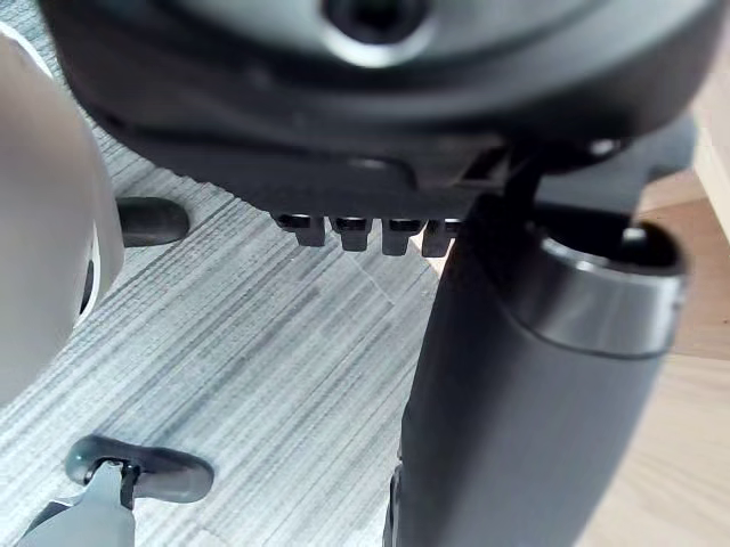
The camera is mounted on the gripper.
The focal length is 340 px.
Input: Which of the two, the point at (233,484) or the point at (74,364), is further from the camera?
Output: The point at (233,484)
Input: the depth at the point at (189,253)?
Output: About 51.9 cm
Input: Give the depth of the point at (357,299) relative to the camera.
Output: About 62.3 cm
Input: Give the depth of the point at (152,504) relative to the camera.
Output: About 50.7 cm
Input: Please tell me the depth of the point at (110,402) as seen from the camera.
Output: About 48.4 cm
Input: I need to know: is the point at (179,298) over 70 cm from the camera? (yes/no)
Output: No
